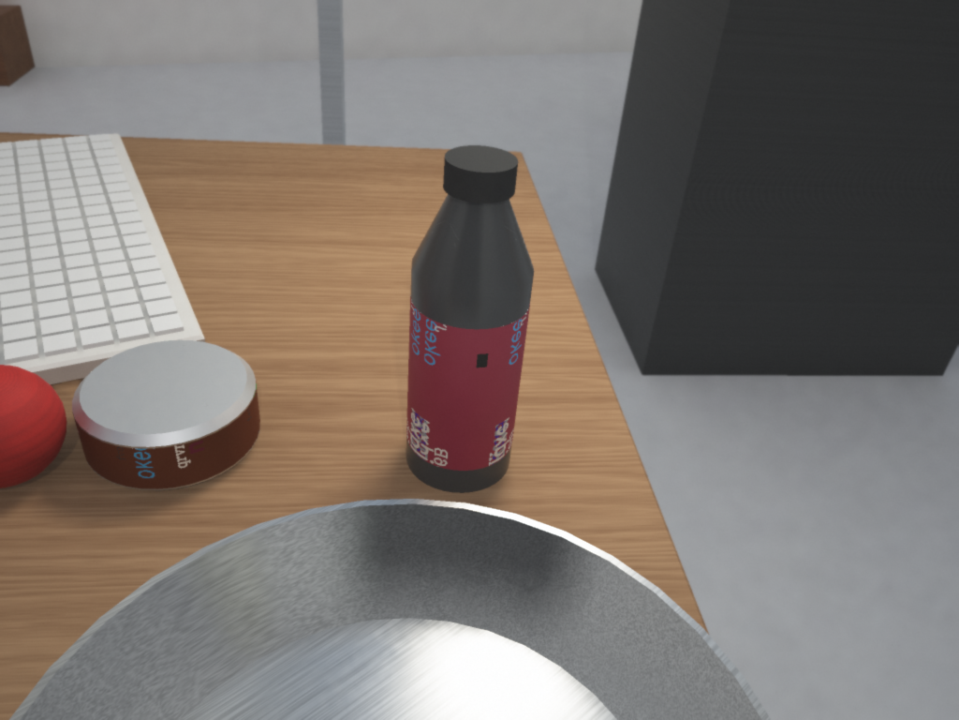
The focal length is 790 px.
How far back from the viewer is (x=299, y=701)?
290 millimetres

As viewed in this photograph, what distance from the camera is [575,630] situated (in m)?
0.31

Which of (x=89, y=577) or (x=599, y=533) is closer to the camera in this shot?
(x=89, y=577)

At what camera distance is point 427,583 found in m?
0.32

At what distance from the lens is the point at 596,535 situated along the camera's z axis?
0.37 m

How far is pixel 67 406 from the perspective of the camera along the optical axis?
422 mm

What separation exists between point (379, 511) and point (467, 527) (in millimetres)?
36

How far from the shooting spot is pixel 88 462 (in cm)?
38.0

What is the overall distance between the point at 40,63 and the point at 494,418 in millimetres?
3250

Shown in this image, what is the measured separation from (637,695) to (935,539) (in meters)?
1.21

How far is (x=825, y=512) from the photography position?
4.290ft

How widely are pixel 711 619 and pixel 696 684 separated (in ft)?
2.99

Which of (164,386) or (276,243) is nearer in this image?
(164,386)

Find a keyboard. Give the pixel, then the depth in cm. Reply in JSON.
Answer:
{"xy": [81, 260], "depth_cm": 51.6}

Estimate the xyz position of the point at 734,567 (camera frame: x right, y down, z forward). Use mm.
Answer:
(385, 313, 1195)

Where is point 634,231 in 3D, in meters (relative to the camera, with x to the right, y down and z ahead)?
(0.321, -0.267, 1.638)

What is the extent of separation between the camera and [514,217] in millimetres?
334
